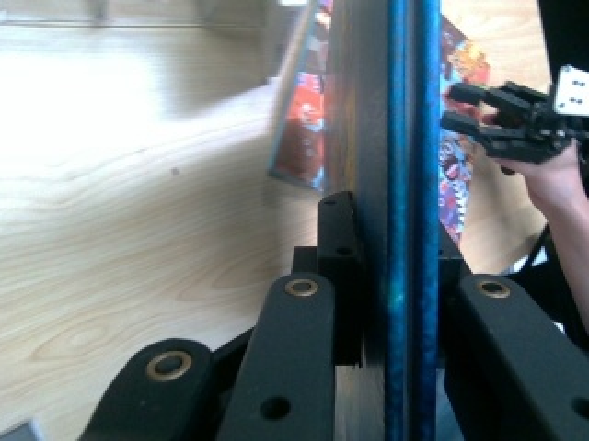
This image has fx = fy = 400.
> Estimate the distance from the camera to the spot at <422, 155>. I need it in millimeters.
Maybe 65 millimeters.
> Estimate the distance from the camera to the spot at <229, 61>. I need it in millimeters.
Maybe 351 millimeters.
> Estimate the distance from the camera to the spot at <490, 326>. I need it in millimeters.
Maybe 62 millimeters.
